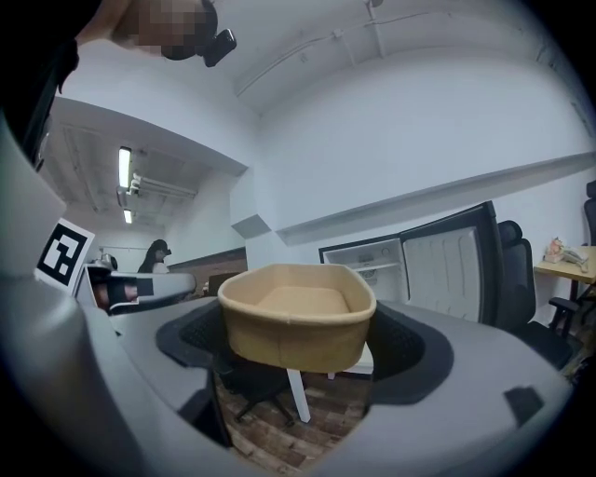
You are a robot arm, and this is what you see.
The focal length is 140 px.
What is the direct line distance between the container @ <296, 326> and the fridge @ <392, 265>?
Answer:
71 centimeters
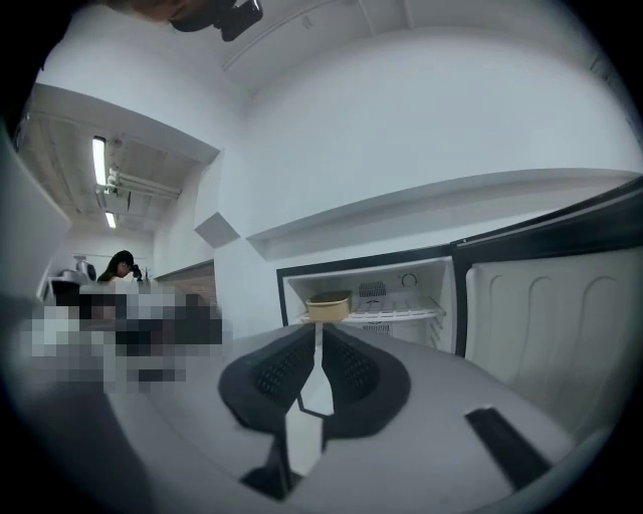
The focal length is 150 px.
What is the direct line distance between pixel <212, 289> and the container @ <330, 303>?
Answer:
156 centimeters
